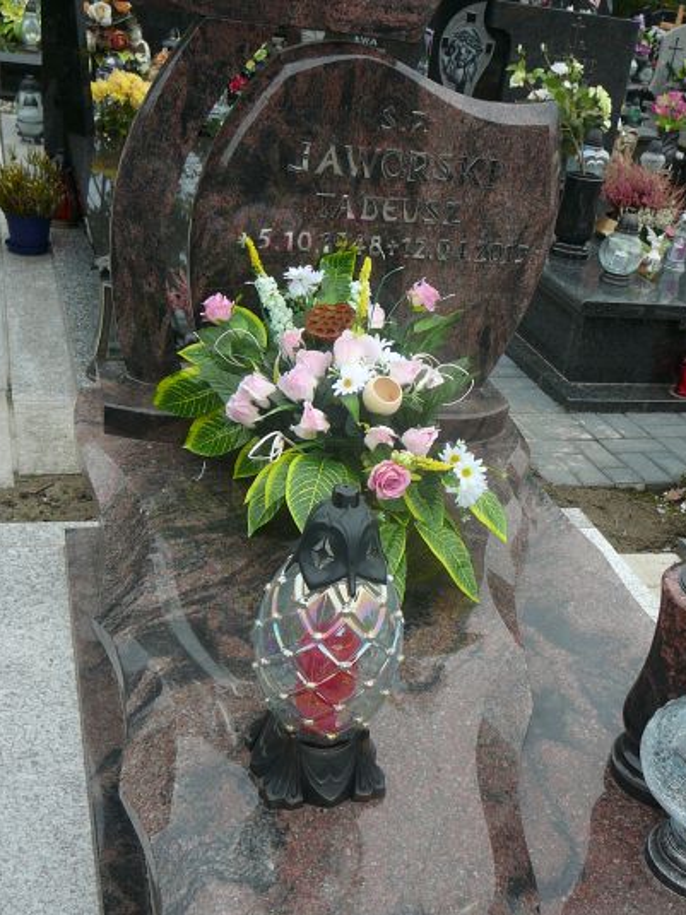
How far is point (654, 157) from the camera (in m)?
5.692
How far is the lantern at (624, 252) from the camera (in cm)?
385.4
